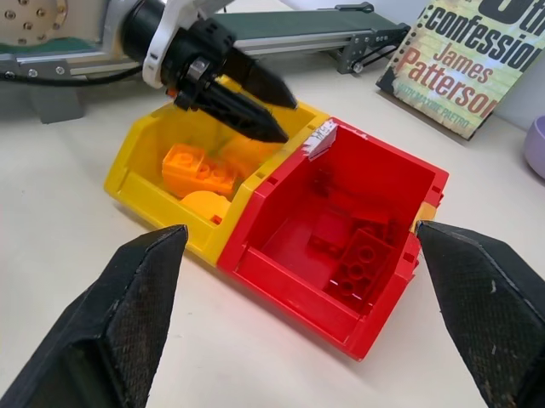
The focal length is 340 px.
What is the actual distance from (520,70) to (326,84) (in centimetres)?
26.8

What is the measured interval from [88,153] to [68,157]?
0.059 feet

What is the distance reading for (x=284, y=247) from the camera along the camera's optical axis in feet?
0.949

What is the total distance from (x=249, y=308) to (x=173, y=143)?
14.7 cm

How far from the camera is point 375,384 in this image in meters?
0.230

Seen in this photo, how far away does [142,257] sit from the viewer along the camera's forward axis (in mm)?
74

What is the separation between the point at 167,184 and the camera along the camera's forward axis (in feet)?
0.924

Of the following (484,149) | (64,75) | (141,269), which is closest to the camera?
(141,269)

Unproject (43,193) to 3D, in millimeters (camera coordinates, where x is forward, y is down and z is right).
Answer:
(291, -9, -197)

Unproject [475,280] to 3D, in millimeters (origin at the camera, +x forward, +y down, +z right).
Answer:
(74, 17, 46)

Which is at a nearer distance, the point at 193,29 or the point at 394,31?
the point at 193,29

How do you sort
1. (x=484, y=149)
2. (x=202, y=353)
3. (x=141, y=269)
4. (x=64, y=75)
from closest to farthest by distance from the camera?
(x=141, y=269)
(x=202, y=353)
(x=64, y=75)
(x=484, y=149)

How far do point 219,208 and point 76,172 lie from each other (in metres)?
0.160

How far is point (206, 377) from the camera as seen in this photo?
21.4 cm

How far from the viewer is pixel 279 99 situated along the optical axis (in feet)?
0.961

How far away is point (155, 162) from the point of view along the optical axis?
0.892 ft

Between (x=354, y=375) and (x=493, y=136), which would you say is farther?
(x=493, y=136)

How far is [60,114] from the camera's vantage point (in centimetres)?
35.3

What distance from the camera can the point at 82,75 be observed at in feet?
1.066

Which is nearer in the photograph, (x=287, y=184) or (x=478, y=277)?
(x=478, y=277)

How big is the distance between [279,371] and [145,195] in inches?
6.20

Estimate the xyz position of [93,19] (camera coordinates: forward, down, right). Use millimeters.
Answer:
(217, -121, -114)

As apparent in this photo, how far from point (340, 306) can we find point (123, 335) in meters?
0.173
